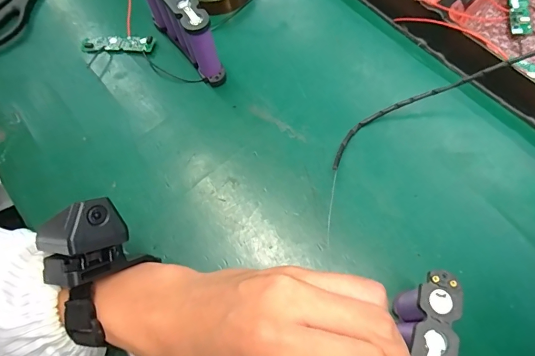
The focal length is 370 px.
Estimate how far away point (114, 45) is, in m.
0.399
